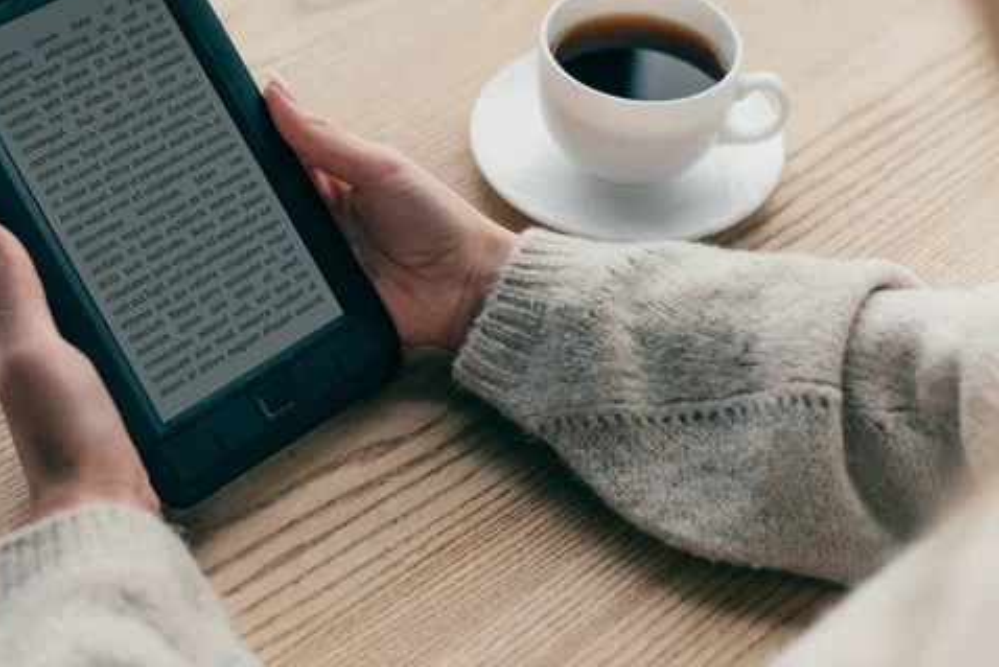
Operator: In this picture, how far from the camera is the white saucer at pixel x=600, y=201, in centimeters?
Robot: approximately 85.8 centimeters
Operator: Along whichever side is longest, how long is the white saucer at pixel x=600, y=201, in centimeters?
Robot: approximately 13.5 centimeters
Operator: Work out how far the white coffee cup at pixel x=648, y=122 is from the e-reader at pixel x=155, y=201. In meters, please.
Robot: approximately 0.216 meters
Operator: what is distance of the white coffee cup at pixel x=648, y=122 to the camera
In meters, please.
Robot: approximately 0.816 meters
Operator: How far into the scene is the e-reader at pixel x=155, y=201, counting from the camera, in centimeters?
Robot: approximately 76.2 centimeters
